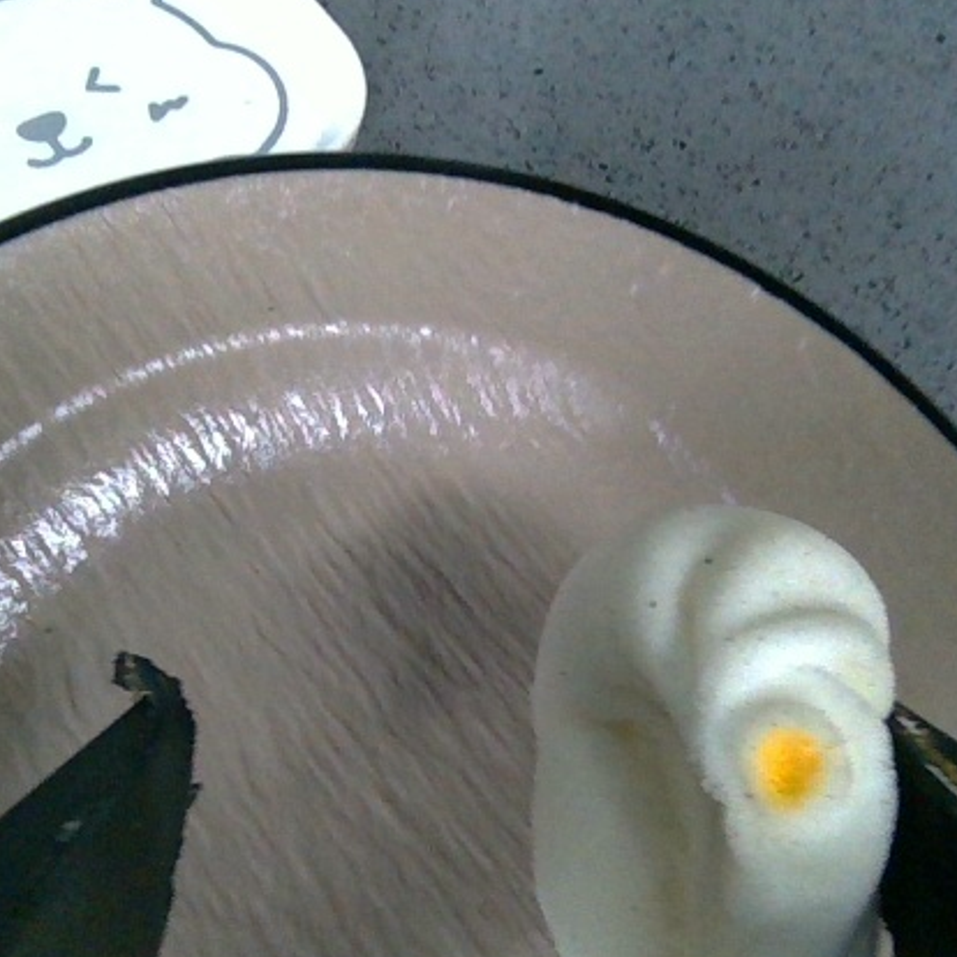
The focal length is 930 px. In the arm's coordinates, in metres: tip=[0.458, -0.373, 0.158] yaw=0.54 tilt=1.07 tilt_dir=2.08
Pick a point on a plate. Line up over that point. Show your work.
Plate: pixel (283, 431)
Where the gripper would land: (461, 814)
Gap right in the picture ≈ -0.032 m
Gap up in the picture ≈ 0.060 m
Picture right, in the arm's axes = (cos(yaw), sin(yaw)) = (cos(0.54), sin(0.54)) = (0.858, 0.514)
Picture up, in the arm's axes = (-sin(yaw), cos(yaw)) = (-0.514, 0.858)
Move = gap right × picture right + gap up × picture up = -0.032 × (0.858, 0.514) + 0.060 × (-0.514, 0.858) = (-0.058, 0.035) m
New position = tip + move = (0.458, -0.373) + (-0.058, 0.035) = (0.400, -0.338) m
Distance to move = √((-0.058)² + 0.035²) = 0.068 m
Already lined up (within 0.02 m)? 0.068 ≥ 0.02, so no
